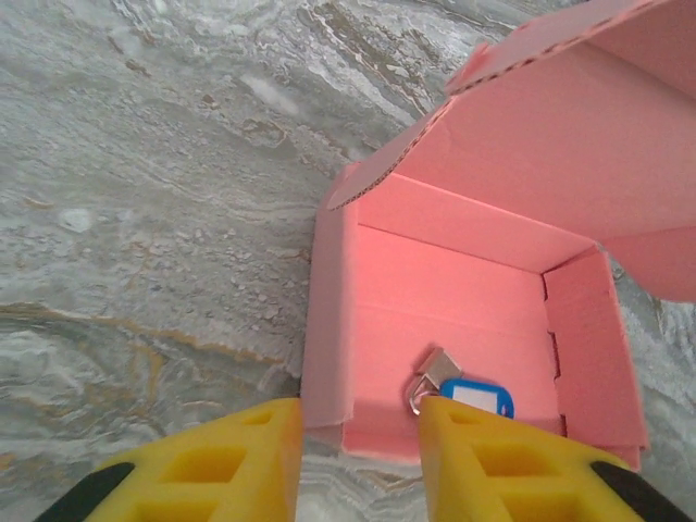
### Suppose a depth sensor's output is colored so far things are bright and near things are dark. Which of the blue key tag at pixel x=489, y=397 or the lid shows up brighter?
the blue key tag

### Treating the picture as a map oriented with south at the top, which is further south: the lid or the blue key tag at pixel x=489, y=397?
the lid

### Tearing strips off a print of this image starting at its bottom, which of the lid or the blue key tag at pixel x=489, y=397 is torn away first?
the blue key tag

### From the camera's perspective, should a hand pushing the lid sideways toward the gripper start on its right or left side?
right

### Suppose you trimmed away the right half of the picture. Would most of the lid remain?
no

### Would the blue key tag at pixel x=489, y=397 need a longer hook than the lid to pull it in to the camera?
yes

